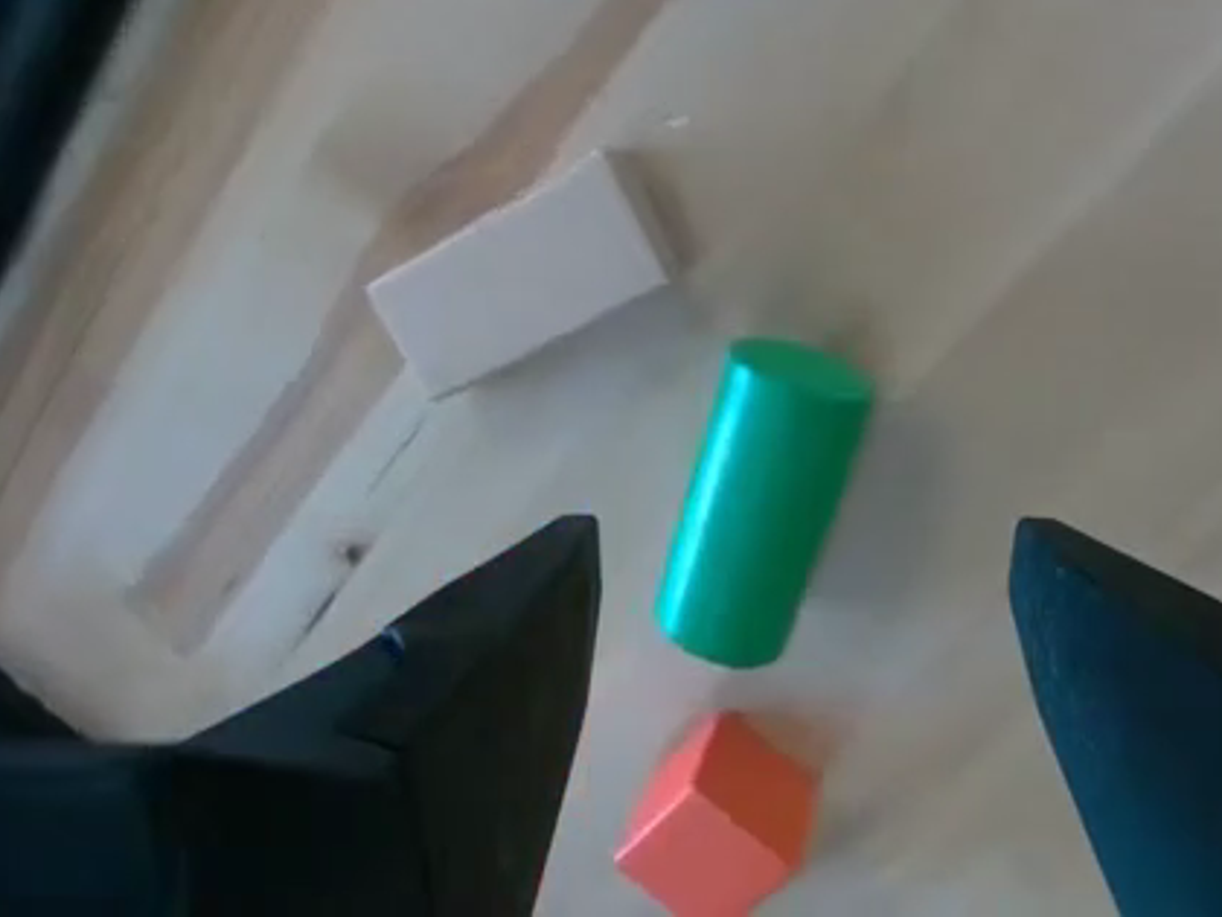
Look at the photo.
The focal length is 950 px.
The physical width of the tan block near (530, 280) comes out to 29 mm.
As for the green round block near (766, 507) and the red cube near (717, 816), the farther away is the red cube.
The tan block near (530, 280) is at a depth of 192 mm.
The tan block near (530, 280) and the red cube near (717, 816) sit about 125 mm from each other.
